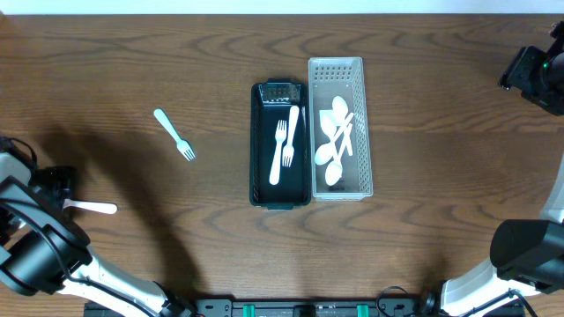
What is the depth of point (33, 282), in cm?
48.4
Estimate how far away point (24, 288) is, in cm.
47.9
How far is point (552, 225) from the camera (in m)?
0.41
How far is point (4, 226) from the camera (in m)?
0.51
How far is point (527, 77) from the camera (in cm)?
62.0
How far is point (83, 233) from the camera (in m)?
0.54
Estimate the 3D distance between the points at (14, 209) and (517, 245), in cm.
59.0
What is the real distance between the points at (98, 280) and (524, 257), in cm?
53.9
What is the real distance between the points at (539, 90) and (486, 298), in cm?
31.7
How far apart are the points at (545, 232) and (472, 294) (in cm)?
21.5
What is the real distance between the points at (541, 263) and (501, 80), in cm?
32.3
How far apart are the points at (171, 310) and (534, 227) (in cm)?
55.0
